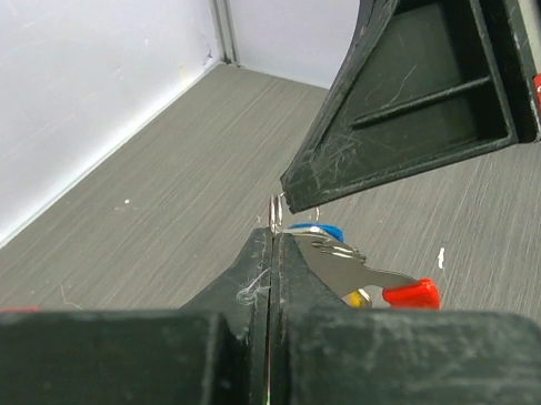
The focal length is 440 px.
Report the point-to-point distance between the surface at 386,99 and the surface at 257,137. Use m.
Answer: around 0.596 meters
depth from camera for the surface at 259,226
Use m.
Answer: around 0.606 meters
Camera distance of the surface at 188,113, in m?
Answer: around 0.805 meters
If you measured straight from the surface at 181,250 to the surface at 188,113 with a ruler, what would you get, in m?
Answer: around 0.314 meters
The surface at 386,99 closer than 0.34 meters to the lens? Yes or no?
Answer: yes
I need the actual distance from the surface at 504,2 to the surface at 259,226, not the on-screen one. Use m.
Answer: around 0.492 meters
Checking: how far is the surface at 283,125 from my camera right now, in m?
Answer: around 0.753 meters
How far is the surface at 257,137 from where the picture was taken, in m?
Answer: around 0.739 meters
